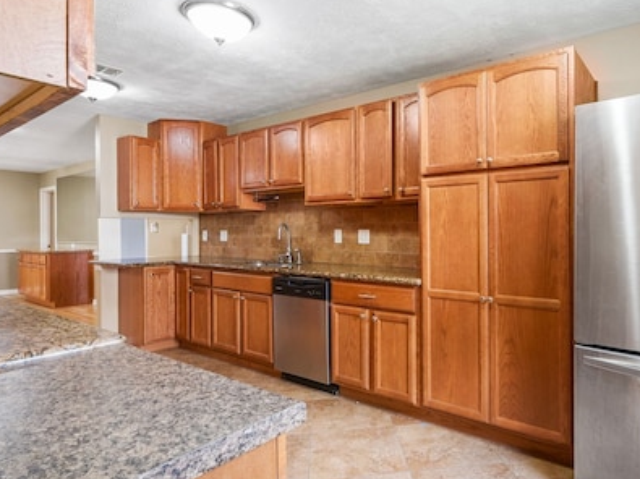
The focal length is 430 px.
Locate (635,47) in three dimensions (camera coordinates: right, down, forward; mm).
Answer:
(1809, -1105, 2206)

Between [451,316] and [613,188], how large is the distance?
1.12 m

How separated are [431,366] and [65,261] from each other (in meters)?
6.60

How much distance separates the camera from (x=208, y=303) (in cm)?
420

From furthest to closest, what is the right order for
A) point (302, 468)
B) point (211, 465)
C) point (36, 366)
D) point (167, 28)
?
point (167, 28), point (302, 468), point (36, 366), point (211, 465)

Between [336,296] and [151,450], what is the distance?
247 cm

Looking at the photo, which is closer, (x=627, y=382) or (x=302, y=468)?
(x=627, y=382)

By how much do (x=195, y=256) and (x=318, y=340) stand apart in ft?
8.89

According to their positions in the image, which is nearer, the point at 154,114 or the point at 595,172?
the point at 595,172

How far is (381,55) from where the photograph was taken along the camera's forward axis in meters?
2.92

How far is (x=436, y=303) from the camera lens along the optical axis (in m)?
2.47

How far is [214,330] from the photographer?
4.12 m

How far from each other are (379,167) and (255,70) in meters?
1.17

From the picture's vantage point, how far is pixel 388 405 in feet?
9.25

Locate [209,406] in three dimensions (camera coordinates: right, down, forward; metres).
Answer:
(-0.17, 0.28, 0.75)

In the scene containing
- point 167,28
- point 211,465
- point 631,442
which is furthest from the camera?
point 167,28

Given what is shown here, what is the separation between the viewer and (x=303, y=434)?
2558 millimetres

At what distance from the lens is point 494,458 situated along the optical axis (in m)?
2.13

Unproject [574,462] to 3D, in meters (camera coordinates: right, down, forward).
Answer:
(1.15, 1.01, 1.78)

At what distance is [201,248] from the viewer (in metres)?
5.43

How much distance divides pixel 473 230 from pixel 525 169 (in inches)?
16.9

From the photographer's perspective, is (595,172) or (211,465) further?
(595,172)

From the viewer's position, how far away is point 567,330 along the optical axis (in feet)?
6.36
